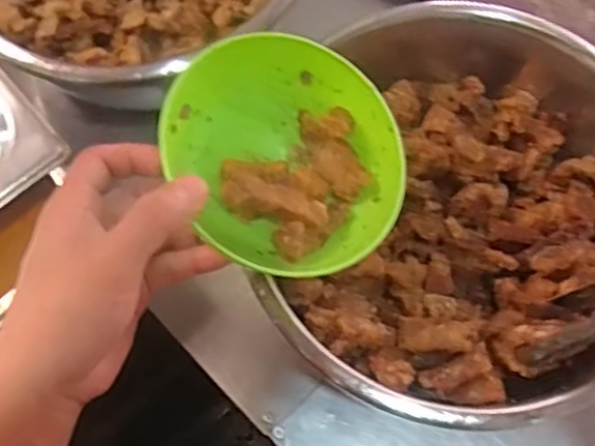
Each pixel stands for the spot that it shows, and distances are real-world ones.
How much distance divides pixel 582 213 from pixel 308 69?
211mm

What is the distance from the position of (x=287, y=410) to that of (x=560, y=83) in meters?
0.310

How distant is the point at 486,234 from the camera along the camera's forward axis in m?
0.490

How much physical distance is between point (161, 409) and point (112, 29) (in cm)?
60.7

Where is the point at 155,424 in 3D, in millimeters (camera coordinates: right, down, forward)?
(-197, 280, 948)

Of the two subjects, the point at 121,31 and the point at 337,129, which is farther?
the point at 121,31

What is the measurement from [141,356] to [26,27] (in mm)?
512

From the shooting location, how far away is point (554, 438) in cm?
48.8

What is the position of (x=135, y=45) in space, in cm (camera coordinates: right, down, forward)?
(-11.1, -12.0, 48.0)

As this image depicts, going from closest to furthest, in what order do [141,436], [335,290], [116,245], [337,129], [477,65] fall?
[116,245] → [337,129] → [335,290] → [477,65] → [141,436]

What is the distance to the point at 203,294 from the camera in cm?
51.8

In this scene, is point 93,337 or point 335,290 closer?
point 93,337

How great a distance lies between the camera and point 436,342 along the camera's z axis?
1.430ft

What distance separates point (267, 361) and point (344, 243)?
0.149 m

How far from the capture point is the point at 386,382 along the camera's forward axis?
0.424 meters

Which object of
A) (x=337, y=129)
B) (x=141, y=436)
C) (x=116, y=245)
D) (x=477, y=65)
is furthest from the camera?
(x=141, y=436)

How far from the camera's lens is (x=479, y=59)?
1.713ft

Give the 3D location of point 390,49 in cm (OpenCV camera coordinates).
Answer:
(6.8, -12.7, 52.7)

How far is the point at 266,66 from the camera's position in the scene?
1.340 ft

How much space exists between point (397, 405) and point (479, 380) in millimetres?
61

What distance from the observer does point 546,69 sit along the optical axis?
53.4 cm

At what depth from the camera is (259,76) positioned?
1.343 ft
